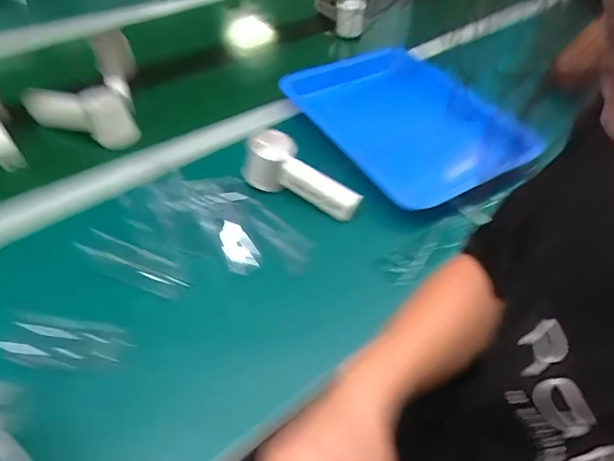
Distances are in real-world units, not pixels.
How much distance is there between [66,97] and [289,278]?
0.411m

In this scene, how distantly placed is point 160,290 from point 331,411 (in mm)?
232

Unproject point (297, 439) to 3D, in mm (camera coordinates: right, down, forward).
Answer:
(-6, 137, 281)

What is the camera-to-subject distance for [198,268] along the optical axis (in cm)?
46.3

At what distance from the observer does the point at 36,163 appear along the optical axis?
666 mm

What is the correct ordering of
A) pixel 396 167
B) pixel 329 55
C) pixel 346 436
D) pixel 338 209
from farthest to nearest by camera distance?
pixel 329 55
pixel 396 167
pixel 338 209
pixel 346 436

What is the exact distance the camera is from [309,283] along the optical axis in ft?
1.601

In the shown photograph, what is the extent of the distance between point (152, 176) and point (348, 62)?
0.381 meters

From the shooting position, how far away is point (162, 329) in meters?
0.432

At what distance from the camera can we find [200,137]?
60.2cm

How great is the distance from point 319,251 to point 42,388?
29.5 cm

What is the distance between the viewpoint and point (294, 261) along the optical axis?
0.485 metres

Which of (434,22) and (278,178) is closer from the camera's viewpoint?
(278,178)

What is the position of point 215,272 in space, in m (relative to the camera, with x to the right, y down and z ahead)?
(-0.099, 0.045, 0.467)

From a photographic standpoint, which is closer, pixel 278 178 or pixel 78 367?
pixel 78 367

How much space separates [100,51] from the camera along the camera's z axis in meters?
0.812

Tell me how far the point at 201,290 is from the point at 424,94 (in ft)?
1.946

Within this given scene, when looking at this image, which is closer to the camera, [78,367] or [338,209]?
[78,367]

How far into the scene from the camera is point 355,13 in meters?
0.851

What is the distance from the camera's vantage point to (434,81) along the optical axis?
2.724 ft

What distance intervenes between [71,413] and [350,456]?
269mm

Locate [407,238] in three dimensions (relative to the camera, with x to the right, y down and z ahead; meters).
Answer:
(0.120, 0.009, 0.512)

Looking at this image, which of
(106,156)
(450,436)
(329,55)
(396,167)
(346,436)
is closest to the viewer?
(346,436)
